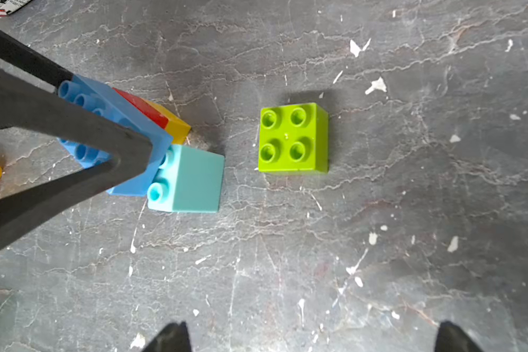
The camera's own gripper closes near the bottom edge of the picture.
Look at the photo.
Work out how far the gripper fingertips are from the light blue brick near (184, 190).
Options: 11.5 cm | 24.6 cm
11.5 cm
